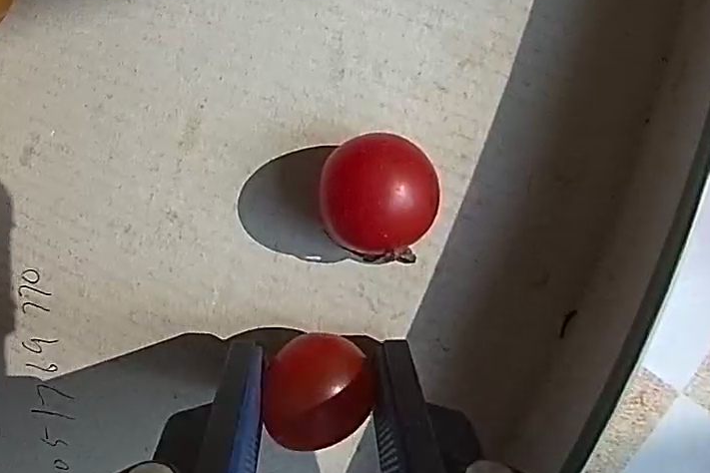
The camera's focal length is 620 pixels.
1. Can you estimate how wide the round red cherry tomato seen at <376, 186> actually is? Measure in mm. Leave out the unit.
22
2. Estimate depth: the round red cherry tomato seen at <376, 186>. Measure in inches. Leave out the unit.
4.2
